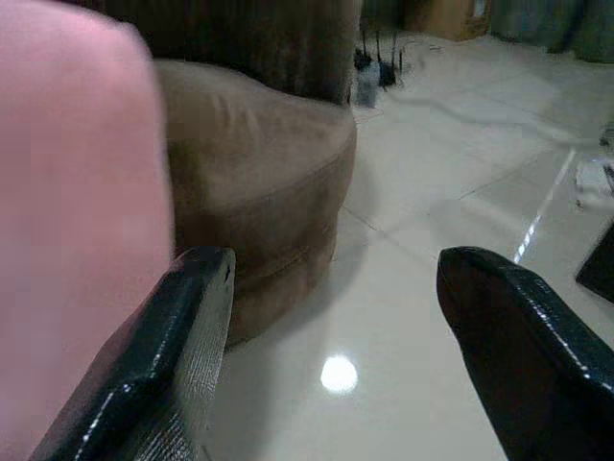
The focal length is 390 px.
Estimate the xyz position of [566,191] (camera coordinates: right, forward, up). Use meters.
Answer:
(0.740, 1.088, 0.101)

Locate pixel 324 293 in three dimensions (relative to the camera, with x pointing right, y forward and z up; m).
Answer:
(0.041, 0.773, -0.132)

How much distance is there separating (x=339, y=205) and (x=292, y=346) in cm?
25.8

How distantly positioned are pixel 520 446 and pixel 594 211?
1.191 meters

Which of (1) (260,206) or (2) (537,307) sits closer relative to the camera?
(2) (537,307)

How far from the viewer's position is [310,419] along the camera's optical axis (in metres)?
0.574

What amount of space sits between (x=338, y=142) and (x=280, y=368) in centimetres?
37.2

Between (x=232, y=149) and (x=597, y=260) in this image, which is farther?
(x=597, y=260)

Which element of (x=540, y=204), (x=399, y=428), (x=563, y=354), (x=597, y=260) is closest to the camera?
(x=563, y=354)

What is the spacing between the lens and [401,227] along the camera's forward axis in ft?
3.108

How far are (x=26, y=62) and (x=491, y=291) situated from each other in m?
0.273

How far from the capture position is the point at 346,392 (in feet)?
1.999

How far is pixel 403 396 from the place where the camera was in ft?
1.988

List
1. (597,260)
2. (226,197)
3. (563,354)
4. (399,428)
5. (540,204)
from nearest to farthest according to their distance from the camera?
(563,354)
(226,197)
(399,428)
(597,260)
(540,204)

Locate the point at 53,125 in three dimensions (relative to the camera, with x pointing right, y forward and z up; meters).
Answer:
(-0.150, 0.232, 0.061)

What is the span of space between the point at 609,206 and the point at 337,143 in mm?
909

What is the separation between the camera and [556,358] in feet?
0.199

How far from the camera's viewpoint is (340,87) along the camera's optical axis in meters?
0.618

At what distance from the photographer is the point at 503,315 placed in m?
0.073

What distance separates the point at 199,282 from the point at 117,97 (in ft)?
0.785

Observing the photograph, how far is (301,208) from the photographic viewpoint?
511mm

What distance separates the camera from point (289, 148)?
1.610 feet

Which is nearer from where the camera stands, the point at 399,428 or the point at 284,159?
the point at 284,159
